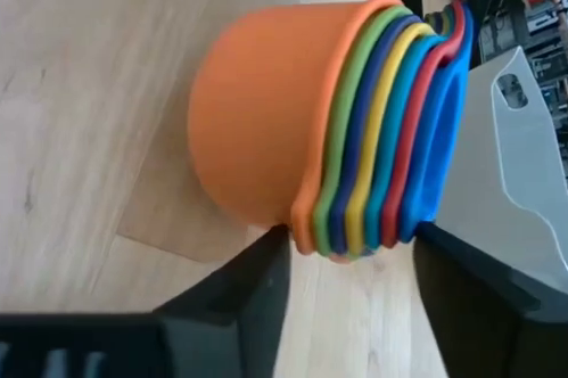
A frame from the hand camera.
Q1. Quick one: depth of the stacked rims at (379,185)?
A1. Around 9.0 cm.

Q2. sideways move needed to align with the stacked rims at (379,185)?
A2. Right by 0.6 cm.

